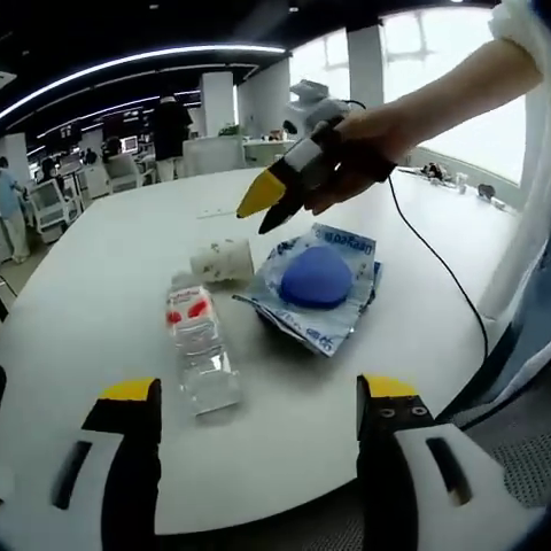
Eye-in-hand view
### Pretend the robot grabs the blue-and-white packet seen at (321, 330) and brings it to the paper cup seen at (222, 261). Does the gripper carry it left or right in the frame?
left

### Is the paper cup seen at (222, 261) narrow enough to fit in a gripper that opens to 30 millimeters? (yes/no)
no

